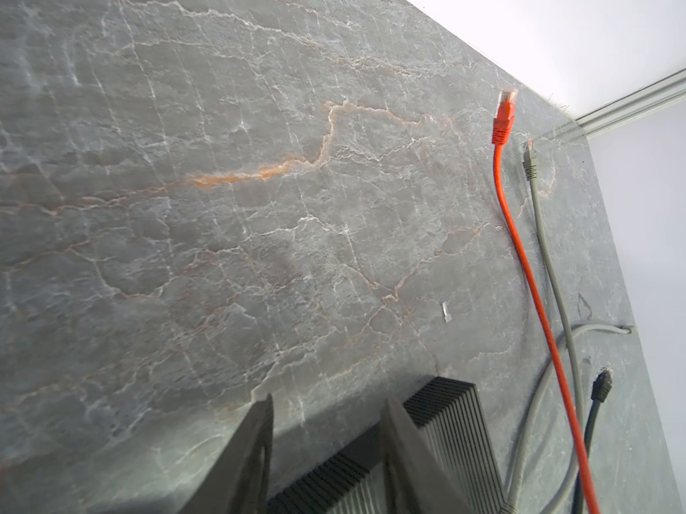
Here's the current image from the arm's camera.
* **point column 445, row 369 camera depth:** 209 mm
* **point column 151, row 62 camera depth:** 125 mm
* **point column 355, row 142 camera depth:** 196 mm
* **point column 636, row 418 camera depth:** 441 mm
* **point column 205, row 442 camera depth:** 114 mm
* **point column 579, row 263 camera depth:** 419 mm
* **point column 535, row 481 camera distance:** 254 mm
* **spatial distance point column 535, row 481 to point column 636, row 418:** 315 mm
